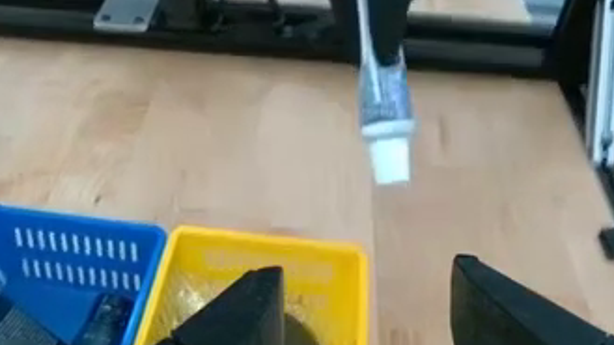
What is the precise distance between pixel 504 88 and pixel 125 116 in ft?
1.117

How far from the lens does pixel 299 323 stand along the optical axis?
357mm

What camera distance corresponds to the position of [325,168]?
0.471 meters

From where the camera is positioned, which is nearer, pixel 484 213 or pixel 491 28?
pixel 484 213

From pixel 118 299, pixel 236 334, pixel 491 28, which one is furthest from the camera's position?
pixel 491 28

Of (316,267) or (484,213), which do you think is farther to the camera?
(484,213)

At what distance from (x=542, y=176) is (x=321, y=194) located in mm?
180

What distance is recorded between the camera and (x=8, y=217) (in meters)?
0.346

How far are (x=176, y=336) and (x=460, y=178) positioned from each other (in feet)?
1.383

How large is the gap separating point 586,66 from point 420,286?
0.944ft

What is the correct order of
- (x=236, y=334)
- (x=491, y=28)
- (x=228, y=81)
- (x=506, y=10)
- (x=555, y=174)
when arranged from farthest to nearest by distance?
(x=506, y=10) > (x=491, y=28) > (x=228, y=81) > (x=555, y=174) > (x=236, y=334)

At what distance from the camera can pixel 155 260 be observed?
331 millimetres

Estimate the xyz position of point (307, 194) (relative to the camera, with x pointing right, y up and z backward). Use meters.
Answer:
(0.000, -0.017, -0.450)

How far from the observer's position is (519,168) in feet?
1.594

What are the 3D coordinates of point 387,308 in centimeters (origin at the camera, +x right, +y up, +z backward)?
(5.1, -8.7, -38.5)

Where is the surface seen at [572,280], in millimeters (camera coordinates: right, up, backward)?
(181, -74, -410)

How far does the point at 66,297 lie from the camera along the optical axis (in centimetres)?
37.1

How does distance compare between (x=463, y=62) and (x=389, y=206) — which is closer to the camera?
(x=389, y=206)

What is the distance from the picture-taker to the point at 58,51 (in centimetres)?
55.4

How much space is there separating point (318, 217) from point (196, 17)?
0.235m

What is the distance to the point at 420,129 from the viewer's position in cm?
51.2

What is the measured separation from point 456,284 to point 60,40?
54.5cm

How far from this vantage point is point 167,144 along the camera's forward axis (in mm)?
477
